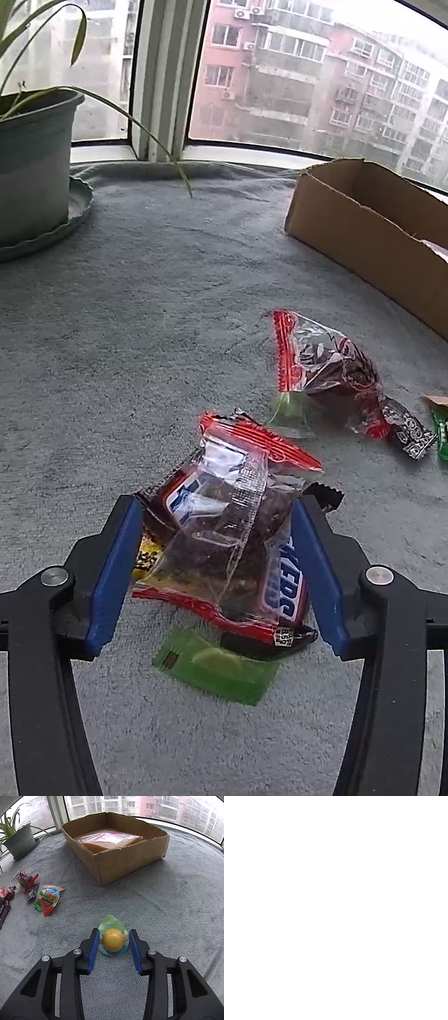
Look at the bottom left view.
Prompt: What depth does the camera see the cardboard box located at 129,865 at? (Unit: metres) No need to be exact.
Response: 0.16

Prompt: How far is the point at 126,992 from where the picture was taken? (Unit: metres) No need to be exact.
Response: 0.10

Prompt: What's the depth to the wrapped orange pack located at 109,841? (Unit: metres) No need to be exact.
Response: 0.16

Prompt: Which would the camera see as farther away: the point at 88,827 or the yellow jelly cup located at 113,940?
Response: point at 88,827

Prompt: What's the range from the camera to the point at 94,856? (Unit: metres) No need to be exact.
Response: 0.12

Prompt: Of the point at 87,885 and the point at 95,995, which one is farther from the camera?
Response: point at 87,885

